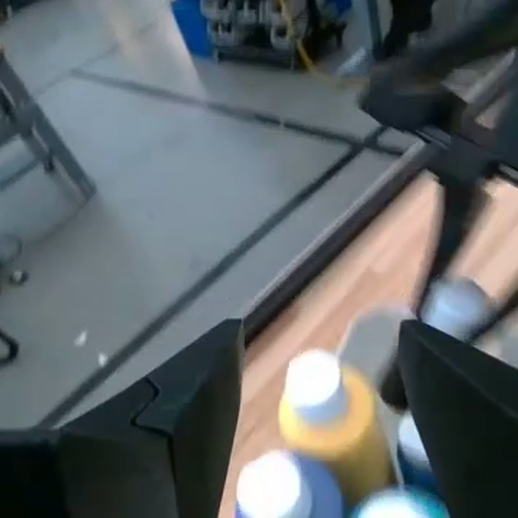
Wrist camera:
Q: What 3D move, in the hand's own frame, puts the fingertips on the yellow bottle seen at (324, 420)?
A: Right: 1.0 cm / down: 8.8 cm / forward: 8.2 cm.
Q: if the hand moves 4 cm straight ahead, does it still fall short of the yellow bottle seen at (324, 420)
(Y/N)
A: Y.
